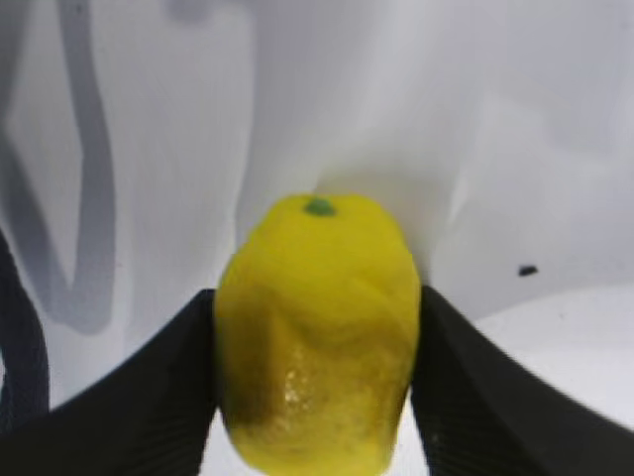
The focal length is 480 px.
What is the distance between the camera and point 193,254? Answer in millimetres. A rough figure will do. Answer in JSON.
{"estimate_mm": 149}
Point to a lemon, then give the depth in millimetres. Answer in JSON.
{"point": [317, 317], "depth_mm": 96}
